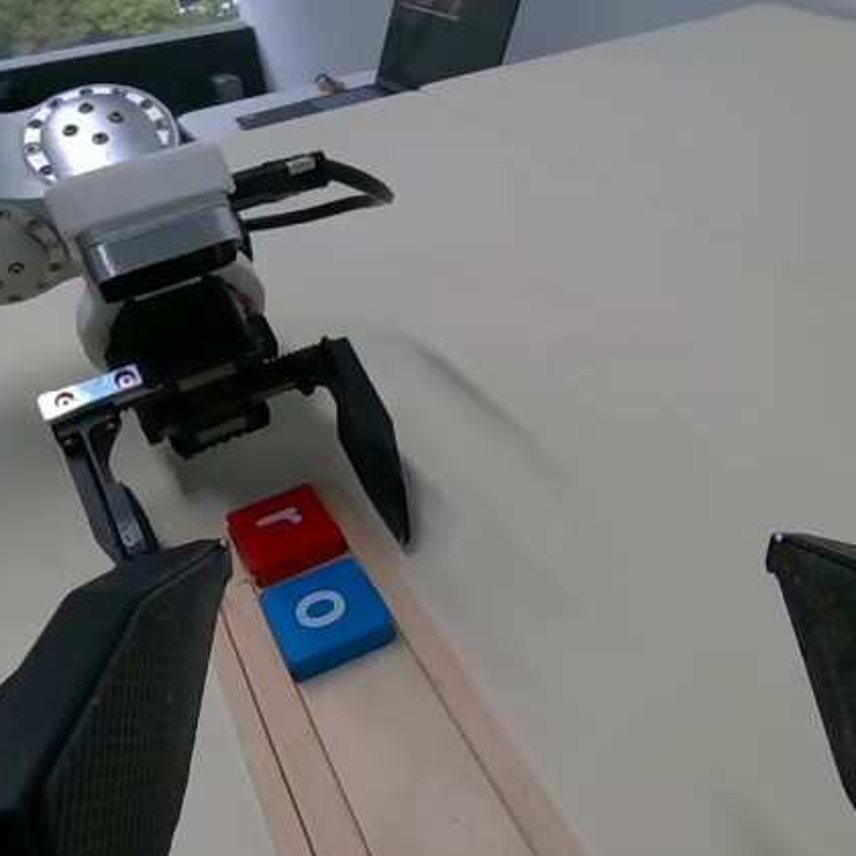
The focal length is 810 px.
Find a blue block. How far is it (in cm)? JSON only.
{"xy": [331, 616], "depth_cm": 23.6}
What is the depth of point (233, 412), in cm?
27.3
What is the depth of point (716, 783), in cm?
19.1
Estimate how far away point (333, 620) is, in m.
0.234
